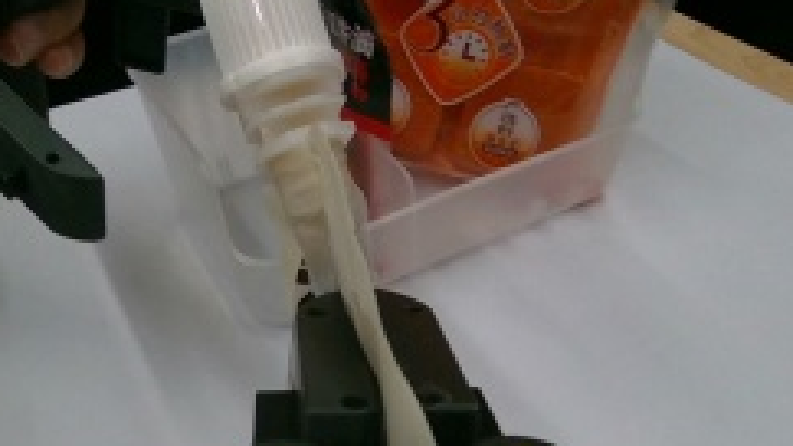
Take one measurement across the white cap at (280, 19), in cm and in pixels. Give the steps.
Real size ~ 1.5 cm
Endpoints: (214, 39), (318, 9)
Size in the image = sqrt((318 - 214)**2 + (39 - 9)**2) = 108 px
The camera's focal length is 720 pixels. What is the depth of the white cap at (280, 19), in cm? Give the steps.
Depth = focal length * real size / size in the image = 720 * 1.5 / 108 = 10.0 cm
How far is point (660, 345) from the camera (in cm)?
31.5
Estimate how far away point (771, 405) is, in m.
0.289
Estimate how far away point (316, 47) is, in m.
0.096
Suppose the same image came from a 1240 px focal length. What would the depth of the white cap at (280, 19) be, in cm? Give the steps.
Depth = focal length * real size / size in the image = 1240 * 1.5 / 108 = 17.2 cm
